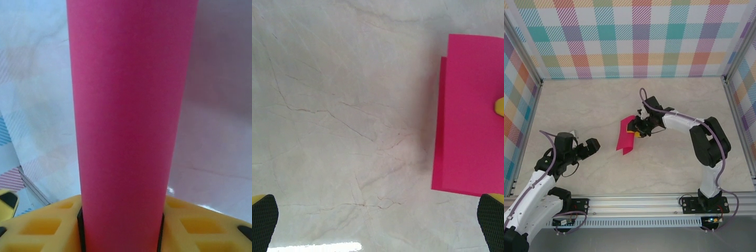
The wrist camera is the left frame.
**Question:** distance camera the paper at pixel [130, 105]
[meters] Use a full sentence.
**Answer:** The depth at the paper at pixel [130, 105] is 0.051m.

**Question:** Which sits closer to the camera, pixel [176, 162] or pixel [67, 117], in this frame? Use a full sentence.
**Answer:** Between pixel [176, 162] and pixel [67, 117], the one closer to the camera is pixel [176, 162].

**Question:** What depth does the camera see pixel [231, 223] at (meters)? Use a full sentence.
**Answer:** Along the camera's viewing axis, pixel [231, 223] is 0.065m out.

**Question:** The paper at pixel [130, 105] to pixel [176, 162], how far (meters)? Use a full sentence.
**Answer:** Pixel [176, 162] lies at a distance from the paper at pixel [130, 105] of about 0.114m.

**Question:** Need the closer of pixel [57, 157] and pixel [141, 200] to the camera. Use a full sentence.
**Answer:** Of pixel [57, 157] and pixel [141, 200], nearest the camera position is pixel [141, 200].

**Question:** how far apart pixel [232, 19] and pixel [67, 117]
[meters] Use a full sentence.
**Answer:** The vector from pixel [232, 19] to pixel [67, 117] has a length of 0.205m.

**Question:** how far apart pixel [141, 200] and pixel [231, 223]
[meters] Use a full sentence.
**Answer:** The 3D distance between pixel [141, 200] and pixel [231, 223] comes to 0.030m.

